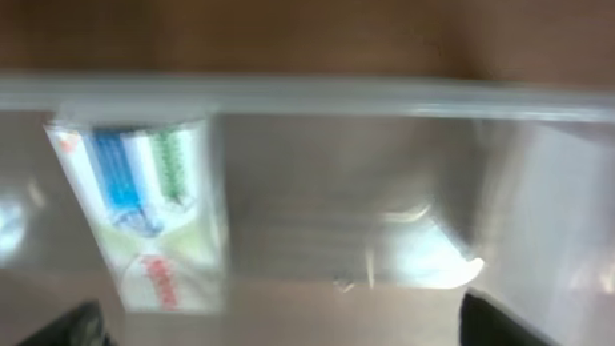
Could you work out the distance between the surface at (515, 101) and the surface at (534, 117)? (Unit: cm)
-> 1.3 cm
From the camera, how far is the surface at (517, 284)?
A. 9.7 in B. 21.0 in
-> A.
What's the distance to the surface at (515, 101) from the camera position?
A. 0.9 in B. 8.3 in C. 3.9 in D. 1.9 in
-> B.
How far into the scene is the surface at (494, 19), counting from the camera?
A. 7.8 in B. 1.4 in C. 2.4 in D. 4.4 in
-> A.
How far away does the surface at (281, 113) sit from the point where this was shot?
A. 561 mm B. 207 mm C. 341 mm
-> B.
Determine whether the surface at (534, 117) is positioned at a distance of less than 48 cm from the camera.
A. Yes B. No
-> A.
